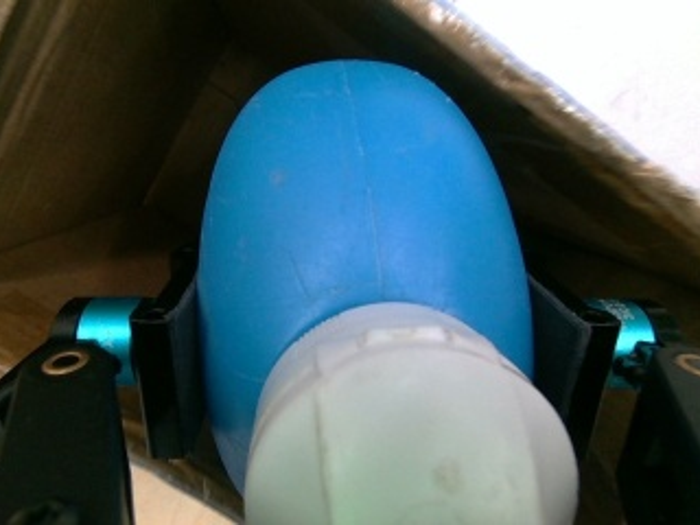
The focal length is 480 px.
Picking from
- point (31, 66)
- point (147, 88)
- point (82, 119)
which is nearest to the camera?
point (31, 66)

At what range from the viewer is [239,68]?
0.23 m

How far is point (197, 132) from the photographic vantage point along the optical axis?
23.0cm

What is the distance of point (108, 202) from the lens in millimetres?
179

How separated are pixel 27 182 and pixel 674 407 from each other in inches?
5.45

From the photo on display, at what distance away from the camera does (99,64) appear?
117 mm

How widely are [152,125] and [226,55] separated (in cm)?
6.3

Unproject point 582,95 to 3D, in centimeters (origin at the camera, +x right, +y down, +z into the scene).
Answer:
(11.5, -8.3, 24.4)

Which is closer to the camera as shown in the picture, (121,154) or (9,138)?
(9,138)

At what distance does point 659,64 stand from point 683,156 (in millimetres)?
48

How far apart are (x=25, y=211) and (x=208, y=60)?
4.71 inches

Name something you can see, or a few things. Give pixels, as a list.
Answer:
- rounded blue plastic bottle [362, 219]

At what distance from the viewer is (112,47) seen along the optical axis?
0.389 ft

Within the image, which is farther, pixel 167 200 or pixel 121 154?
pixel 167 200

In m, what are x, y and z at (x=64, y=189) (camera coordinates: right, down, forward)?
(-0.086, -0.022, 0.136)

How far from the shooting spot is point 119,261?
165 mm

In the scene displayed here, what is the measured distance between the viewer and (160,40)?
5.75 inches

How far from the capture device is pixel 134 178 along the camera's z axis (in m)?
0.20
